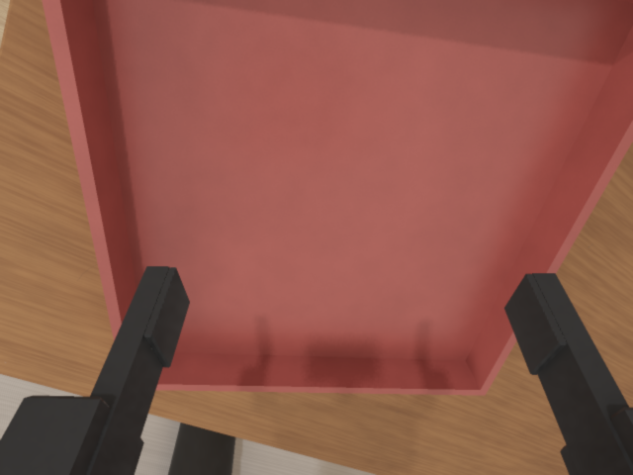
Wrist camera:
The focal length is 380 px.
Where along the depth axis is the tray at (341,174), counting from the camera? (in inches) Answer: That's 9.2in.
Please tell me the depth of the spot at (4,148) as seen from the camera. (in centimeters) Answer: I'd estimate 21.2cm.
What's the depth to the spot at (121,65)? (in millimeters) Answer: It's about 192mm away.
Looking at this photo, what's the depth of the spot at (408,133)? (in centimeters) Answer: 22.2cm or so.
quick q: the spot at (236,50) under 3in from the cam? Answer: no
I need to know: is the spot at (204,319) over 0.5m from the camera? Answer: no
